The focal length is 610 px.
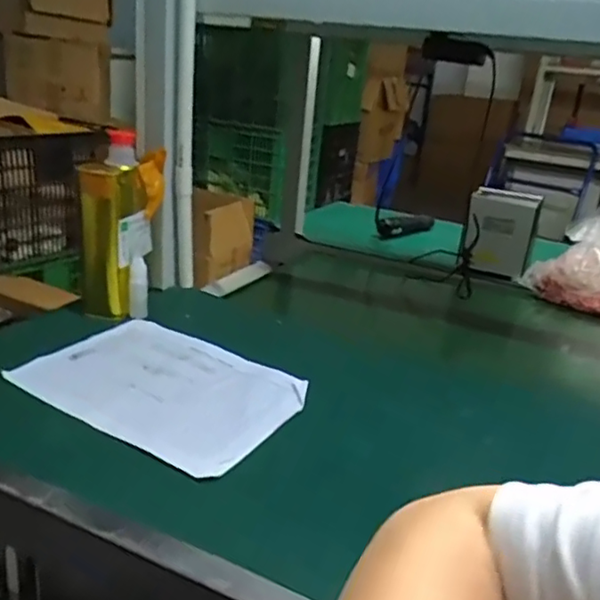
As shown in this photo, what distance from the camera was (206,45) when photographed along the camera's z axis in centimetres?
224.0

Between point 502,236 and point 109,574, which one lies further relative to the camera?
point 502,236

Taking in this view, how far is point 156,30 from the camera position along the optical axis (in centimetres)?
78.8

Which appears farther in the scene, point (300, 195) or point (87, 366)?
point (300, 195)

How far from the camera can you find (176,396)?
2.180 ft

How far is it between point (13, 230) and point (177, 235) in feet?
3.722

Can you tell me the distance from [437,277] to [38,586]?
913mm

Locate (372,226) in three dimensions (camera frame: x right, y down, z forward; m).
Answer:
(0.154, -0.156, 1.296)

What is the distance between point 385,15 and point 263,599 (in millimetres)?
647

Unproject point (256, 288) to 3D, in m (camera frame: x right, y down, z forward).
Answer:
(-0.073, -0.019, 1.037)

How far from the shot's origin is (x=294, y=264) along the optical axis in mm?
1304

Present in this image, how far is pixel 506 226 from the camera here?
1.108 m

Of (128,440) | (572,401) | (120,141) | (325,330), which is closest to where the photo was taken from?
(128,440)

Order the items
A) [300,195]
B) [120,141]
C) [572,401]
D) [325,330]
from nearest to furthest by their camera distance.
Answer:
[120,141] → [572,401] → [325,330] → [300,195]

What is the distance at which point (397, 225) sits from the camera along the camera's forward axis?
1.325m

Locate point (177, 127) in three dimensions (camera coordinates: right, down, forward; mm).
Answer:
(-166, -234, 830)

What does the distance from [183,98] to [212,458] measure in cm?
48.0

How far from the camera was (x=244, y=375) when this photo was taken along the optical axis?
2.377 ft

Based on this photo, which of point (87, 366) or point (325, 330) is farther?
point (325, 330)

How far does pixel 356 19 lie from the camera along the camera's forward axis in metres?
0.799

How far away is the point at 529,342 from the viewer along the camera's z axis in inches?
36.85

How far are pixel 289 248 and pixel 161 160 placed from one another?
1.645ft

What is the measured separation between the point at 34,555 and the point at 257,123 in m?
2.326
